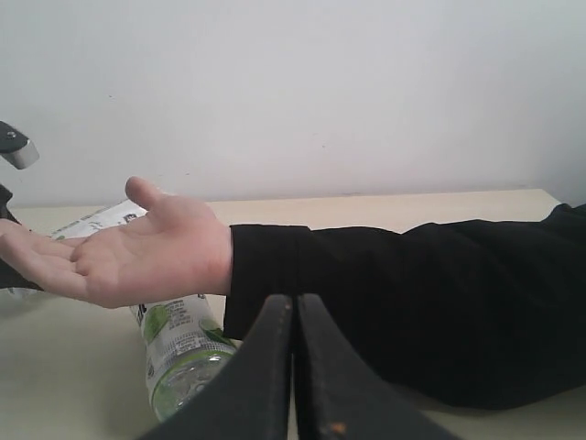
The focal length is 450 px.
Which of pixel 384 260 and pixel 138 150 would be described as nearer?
pixel 384 260

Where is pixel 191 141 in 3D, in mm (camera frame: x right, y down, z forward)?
(-143, -86, 646)

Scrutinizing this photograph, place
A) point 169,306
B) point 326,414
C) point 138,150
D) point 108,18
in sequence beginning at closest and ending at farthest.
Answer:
point 326,414, point 169,306, point 108,18, point 138,150

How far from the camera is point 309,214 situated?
632mm

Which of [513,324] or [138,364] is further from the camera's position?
[138,364]

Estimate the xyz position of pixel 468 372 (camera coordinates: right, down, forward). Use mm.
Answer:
(114, 110, 294)

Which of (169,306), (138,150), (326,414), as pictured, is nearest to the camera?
(326,414)

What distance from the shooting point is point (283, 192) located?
0.698 metres

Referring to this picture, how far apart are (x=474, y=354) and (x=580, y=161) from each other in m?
0.562

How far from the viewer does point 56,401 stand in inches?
13.98

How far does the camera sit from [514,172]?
0.711m

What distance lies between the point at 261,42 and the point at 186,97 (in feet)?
0.412

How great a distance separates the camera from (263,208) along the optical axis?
65.6 centimetres

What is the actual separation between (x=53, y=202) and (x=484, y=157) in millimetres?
655

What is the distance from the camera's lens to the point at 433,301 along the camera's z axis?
0.289 meters

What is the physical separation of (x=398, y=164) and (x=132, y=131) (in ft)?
1.285

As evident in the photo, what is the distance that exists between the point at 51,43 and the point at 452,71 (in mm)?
519

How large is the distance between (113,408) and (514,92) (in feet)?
2.026

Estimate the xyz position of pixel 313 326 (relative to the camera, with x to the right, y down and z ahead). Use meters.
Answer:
(0.005, 0.027, 0.097)

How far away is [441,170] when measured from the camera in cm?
69.8

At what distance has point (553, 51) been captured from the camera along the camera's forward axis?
611 mm

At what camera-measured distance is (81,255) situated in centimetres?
28.1

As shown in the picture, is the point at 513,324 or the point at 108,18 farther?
the point at 108,18
